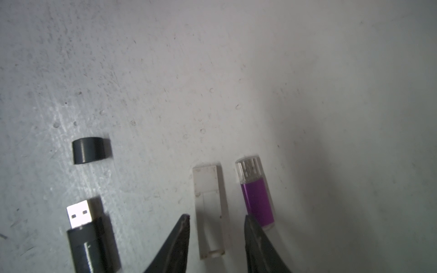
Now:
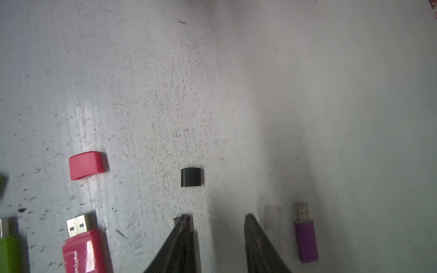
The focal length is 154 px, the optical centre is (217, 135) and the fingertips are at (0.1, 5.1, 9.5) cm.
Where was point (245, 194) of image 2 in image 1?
[171, 161]
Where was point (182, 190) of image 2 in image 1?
[82, 168]
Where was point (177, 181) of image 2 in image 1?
[74, 158]
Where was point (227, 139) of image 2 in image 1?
[138, 96]
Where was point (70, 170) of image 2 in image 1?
out of view
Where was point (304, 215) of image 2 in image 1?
[249, 172]
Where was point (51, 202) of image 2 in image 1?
out of view
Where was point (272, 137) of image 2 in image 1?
[201, 85]
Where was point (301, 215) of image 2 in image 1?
[246, 172]
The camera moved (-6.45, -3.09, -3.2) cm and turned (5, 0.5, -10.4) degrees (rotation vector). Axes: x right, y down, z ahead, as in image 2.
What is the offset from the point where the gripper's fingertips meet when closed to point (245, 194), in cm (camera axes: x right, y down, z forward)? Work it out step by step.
Match in image 1: (171, 161)
Lens distortion: small
Corrected for the turn = (171, 161) rotated by (-5, -0.5, 10.4) degrees = (164, 166)
Disparity in x = 164 - 245 = -81 px
Pixels from centre = 164 - 217 = -53 px
Depth = (focal length * move right - pixels from centre * move ahead) / disparity = (154 * (-6.45) - (-53) * (-3.2)) / (-81) = (-993.3 - 169.6) / (-81) = -1162.9 / (-81) = 14.4 cm
Right of the camera ≈ 2.7 cm
Down from the camera ≈ 5.2 cm
From the fingertips = (right, down, depth) - fingertips = (2.7, 5.2, 14.4) - (0.1, 5.1, 9.5) = (2.6, 0.1, 4.9) cm
Between the fingers? no
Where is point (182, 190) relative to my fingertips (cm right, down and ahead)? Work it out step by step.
Match in image 1: (82, 168)
Lens distortion: small
Corrected for the turn = (82, 168) rotated by (-5, -0.5, 10.4) degrees = (72, 157)
Disparity in x = 72 - 182 = -110 px
Pixels from centre = 72 - 217 = -145 px
Depth = (focal length * move right - pixels from centre * move ahead) / disparity = (154 * (-6.45) - (-145) * (-3.2)) / (-110) = (-993.3 - 464) / (-110) = -1457.3 / (-110) = 13.2 cm
Right of the camera ≈ -3.0 cm
Down from the camera ≈ 4.4 cm
From the fingertips = (right, down, depth) - fingertips = (-3.0, 4.4, 13.2) - (0.1, 5.1, 9.5) = (-3.1, -0.7, 3.7) cm
Between the fingers? no
